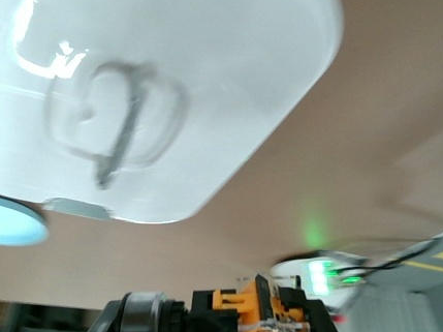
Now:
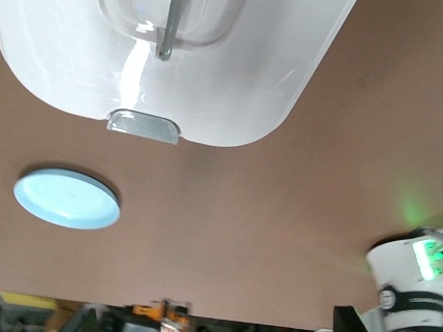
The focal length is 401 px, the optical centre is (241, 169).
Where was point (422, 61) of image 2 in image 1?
[321, 139]
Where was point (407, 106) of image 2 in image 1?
[309, 167]
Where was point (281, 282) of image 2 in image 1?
[198, 287]
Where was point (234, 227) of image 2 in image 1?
[157, 245]
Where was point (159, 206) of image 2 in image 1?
[85, 228]
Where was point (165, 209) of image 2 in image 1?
[91, 230]
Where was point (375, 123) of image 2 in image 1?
[282, 178]
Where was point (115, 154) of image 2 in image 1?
hidden
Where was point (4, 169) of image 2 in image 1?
out of view
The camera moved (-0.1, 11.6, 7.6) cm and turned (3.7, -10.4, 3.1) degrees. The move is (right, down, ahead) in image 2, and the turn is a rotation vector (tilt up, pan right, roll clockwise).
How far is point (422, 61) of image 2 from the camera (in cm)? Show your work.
Same point in image 1: (321, 139)
Lens distortion: small
Without the rotation = (321, 139) rotated by (-3.7, 10.4, -3.1) degrees = (399, 158)
Disparity in y = 158 − 61 = 97 px
Pixels from centre = 158 − 169 = -11 px
Depth = (focal length × move down − pixels from centre × move ahead) / disparity = (401 × 11.6 − (-11) × 7.6) / 97 = (4651.6 − (-83.6)) / 97 = 4735.2 / 97 = 48.8 cm
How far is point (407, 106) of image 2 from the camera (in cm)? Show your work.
Same point in image 1: (309, 167)
Lens distortion: small
Without the rotation = (309, 167) rotated by (-3.7, 10.4, -3.1) degrees = (388, 188)
Disparity in y = 188 − 106 = 82 px
Pixels from centre = 188 − 169 = 19 px
Depth = (focal length × move down − pixels from centre × move ahead) / disparity = (401 × 11.6 − 19 × 7.6) / 82 = (4651.6 − 144.4) / 82 = 4507.2 / 82 = 55.0 cm
